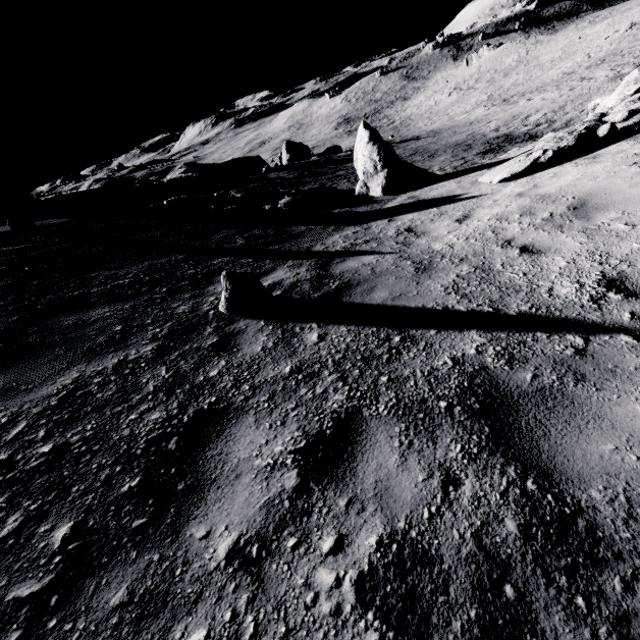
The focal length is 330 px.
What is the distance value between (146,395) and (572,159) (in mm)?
9612

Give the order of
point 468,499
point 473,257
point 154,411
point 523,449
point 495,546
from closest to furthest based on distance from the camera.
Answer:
point 495,546, point 468,499, point 523,449, point 154,411, point 473,257

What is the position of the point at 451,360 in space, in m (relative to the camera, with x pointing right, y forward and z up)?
(1.14, 2.80, -0.34)

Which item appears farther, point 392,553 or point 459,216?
point 459,216

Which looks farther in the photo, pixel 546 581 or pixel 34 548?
pixel 34 548

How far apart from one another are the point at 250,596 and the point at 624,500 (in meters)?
1.86

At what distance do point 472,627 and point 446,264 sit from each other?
4254 millimetres

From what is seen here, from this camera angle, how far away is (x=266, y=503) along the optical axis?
188 cm

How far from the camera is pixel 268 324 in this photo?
3.92 metres

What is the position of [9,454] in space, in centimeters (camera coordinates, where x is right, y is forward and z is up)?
(-230, 243, -99)

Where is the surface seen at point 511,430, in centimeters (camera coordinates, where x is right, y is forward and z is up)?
(122, 207, -70)

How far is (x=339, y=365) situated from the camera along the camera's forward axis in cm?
297

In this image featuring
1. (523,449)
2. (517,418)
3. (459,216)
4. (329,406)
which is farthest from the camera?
(459,216)

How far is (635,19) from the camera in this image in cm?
4283

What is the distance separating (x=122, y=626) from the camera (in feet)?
4.77

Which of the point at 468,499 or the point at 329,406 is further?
the point at 329,406

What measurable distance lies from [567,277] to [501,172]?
5681 mm

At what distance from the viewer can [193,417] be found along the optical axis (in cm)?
264

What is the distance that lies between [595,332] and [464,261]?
7.31ft

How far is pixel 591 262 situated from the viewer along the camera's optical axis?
3718 millimetres

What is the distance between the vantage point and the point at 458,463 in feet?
6.33

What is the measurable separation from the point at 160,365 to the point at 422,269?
365 centimetres

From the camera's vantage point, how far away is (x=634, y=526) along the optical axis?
149 centimetres
